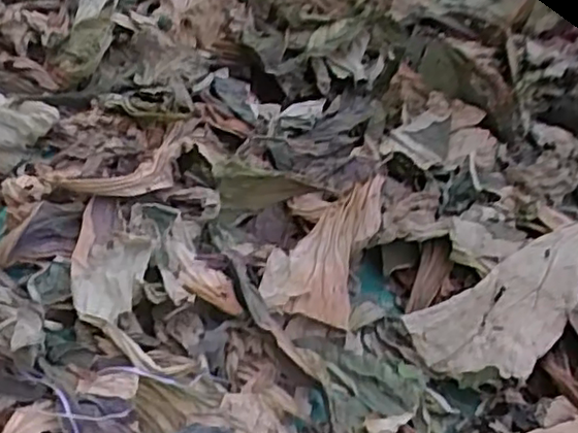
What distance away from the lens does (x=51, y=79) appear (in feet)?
3.930

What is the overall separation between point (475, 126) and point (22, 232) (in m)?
0.687

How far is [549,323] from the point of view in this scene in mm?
802

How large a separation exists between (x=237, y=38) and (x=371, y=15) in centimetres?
22.6

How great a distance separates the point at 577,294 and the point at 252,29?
67.2cm

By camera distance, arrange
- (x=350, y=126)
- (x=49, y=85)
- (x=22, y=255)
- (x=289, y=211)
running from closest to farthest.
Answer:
(x=22, y=255), (x=289, y=211), (x=350, y=126), (x=49, y=85)

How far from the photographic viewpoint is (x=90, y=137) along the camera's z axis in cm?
108.8

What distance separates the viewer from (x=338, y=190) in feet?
3.019

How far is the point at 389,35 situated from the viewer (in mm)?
1118

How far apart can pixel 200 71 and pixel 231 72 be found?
2.48 inches

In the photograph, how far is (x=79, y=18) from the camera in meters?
1.347

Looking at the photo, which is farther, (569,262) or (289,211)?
(289,211)

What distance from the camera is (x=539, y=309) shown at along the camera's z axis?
81.5cm

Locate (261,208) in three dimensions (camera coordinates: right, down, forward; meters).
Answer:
(-0.038, -0.011, 0.932)

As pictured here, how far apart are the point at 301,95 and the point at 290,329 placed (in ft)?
1.449

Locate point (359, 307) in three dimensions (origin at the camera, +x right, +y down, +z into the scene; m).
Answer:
(0.088, 0.115, 0.862)

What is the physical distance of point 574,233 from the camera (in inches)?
34.01

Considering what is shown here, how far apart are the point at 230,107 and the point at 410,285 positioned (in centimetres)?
39.1

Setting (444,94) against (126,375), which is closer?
(126,375)

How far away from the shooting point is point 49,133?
1081 millimetres

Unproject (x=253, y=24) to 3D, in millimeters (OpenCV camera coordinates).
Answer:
(-61, -327, 1154)

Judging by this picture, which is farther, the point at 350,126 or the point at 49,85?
the point at 49,85

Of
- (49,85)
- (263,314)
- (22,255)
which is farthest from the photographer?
(49,85)
